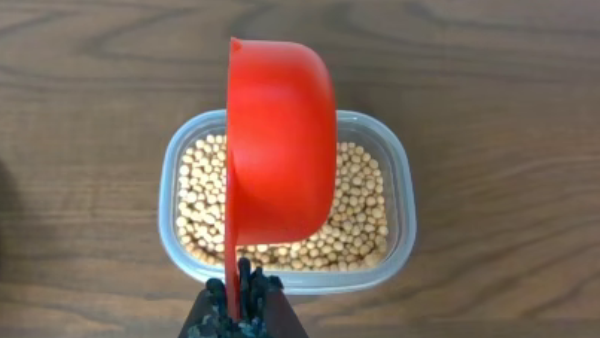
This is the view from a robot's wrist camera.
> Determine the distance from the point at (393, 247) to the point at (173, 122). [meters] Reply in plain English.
Between the point at (393, 247) and the point at (173, 122), the distance is 0.205m.
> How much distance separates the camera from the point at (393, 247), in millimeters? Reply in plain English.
The camera sees the point at (393, 247) at a depth of 312mm.
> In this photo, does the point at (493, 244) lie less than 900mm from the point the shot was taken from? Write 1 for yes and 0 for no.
1
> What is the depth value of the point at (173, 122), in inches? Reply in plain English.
Along the camera's viewing axis, the point at (173, 122) is 15.7in out.
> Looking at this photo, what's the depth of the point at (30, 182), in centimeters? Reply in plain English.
Along the camera's viewing axis, the point at (30, 182) is 36.3cm out.
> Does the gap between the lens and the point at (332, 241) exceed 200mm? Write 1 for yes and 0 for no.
1
